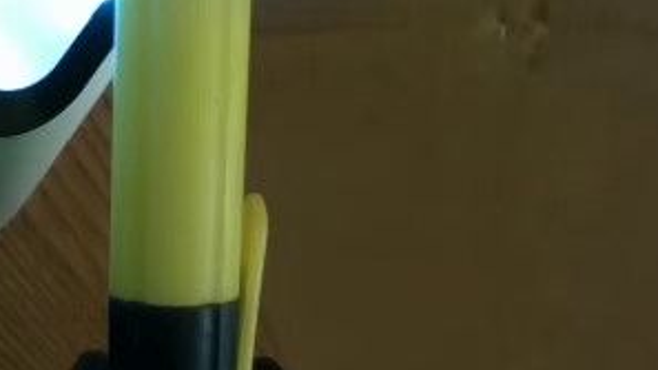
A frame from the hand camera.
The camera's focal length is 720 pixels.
**Checking: how far is point [634, 275] from my camera right now in inches?**
10.5 in

**Checking: how far is point [337, 151] from my camera right now in inches?**
10.1 in

**Checking: how far is point [317, 111] from my camera right now in inches?**
9.6 in

**Checking: how far is point [204, 49] from my camera right now in inches?**
2.7 in

**Checking: how far is point [100, 207] from my camera right now in inches?**
8.4 in

**Checking: how far is point [218, 315] from my camera right now in inches?**
2.9 in

**How far off is point [388, 65] from whoever took this picture in inches?**
8.8 in

